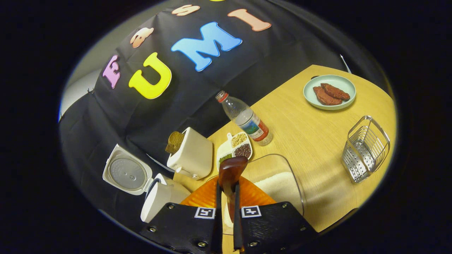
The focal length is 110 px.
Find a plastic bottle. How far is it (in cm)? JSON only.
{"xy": [247, 120], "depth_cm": 30.0}
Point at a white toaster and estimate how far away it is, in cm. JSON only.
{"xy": [190, 153], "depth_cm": 42.5}
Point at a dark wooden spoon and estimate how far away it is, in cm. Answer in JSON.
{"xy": [230, 170], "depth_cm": 9.4}
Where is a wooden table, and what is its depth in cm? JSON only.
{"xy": [310, 137], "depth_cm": 24.9}
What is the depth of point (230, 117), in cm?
30.5
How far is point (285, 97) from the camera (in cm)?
45.1
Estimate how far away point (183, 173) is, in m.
0.41
